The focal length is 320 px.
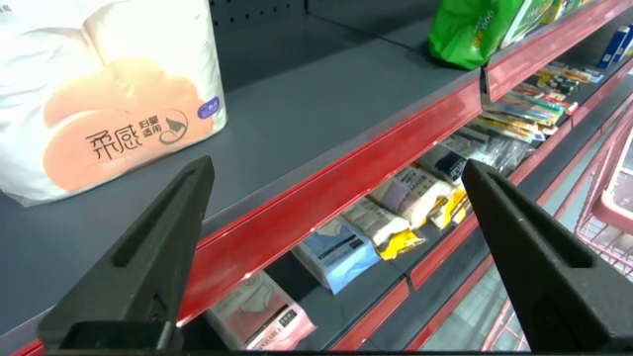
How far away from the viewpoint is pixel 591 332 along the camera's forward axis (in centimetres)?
6.7

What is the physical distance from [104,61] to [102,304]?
0.172 metres

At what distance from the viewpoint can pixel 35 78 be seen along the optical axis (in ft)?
0.558

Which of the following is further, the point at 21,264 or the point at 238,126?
the point at 238,126

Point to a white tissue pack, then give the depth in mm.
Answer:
(99,89), 193 mm

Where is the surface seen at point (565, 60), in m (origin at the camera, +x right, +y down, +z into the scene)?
(0.990, -0.483, 1.283)

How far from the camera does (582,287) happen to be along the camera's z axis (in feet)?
0.238

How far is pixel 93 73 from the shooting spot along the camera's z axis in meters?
0.187

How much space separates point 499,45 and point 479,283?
1.020 metres

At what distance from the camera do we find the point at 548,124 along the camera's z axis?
0.964 metres

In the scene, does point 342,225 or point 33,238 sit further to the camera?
point 342,225

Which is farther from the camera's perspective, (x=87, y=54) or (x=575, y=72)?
(x=575, y=72)

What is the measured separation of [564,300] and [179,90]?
23.4 centimetres

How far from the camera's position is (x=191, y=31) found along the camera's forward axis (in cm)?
21.1

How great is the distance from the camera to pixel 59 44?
0.170m

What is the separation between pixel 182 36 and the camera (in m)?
0.209

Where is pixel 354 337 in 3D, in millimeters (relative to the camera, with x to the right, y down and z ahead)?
(69, 279, 582)

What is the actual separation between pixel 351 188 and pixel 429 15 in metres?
0.385
